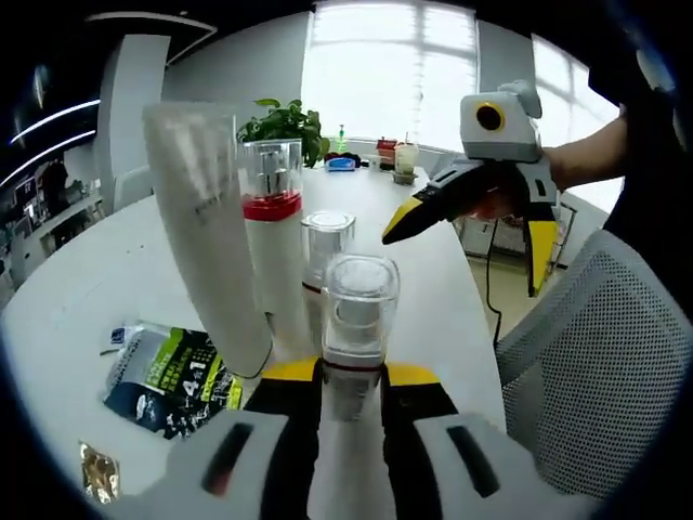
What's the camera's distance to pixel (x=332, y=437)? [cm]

Its depth is about 12.2 centimetres.

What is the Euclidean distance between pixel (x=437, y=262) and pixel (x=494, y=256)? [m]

Best guess: 2.277 metres.

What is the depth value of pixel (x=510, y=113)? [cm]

12.3 centimetres or so.

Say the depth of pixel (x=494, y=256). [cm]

About 212.4 centimetres.

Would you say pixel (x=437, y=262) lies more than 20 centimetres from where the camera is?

yes

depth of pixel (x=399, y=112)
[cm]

About 185.4 centimetres.

